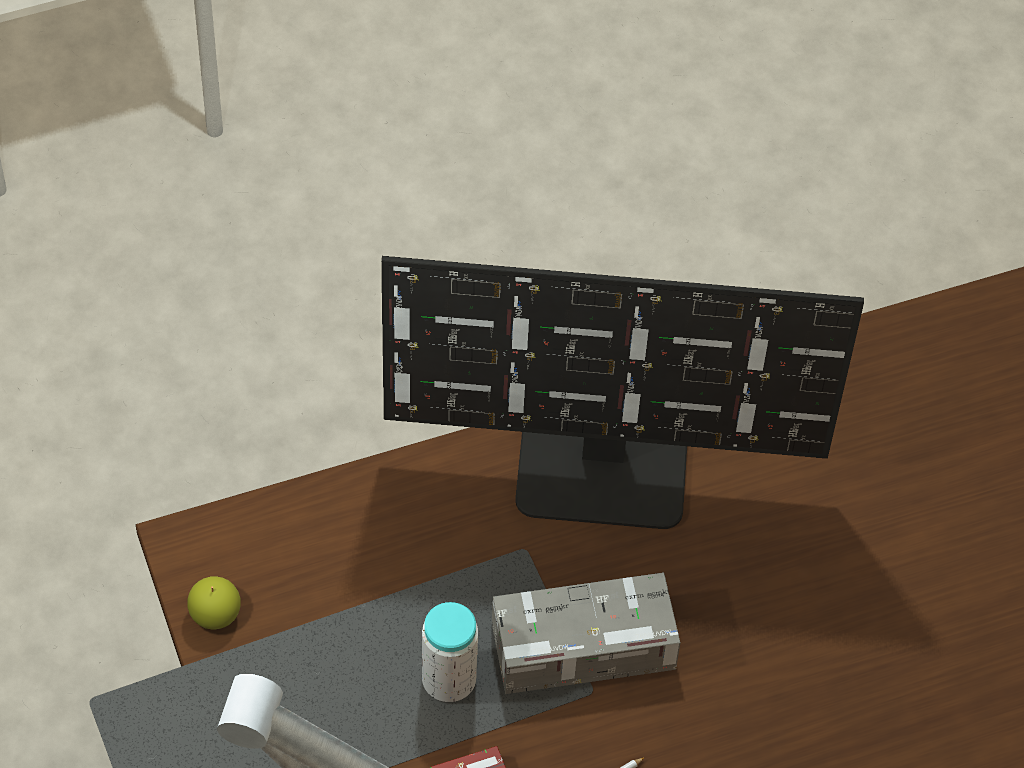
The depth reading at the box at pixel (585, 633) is 3.56 m.
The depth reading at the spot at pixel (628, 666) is 3.59 m.
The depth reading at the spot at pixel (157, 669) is 4.33 m.
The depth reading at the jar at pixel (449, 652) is 3.48 m.
